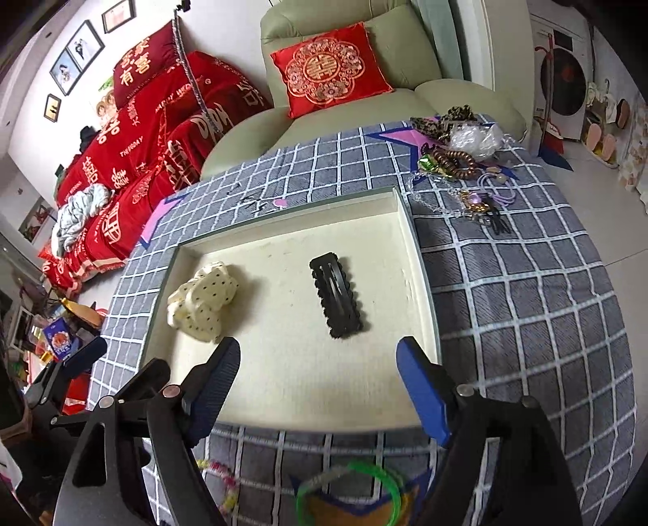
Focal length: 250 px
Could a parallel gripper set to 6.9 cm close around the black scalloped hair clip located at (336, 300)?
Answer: Yes
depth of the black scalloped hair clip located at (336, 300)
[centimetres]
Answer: 21.2 cm
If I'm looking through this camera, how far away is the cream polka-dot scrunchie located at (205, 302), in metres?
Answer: 0.224 m
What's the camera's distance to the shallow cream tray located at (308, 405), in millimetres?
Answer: 179 mm
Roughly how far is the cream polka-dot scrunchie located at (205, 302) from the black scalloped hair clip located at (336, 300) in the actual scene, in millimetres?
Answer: 126 mm
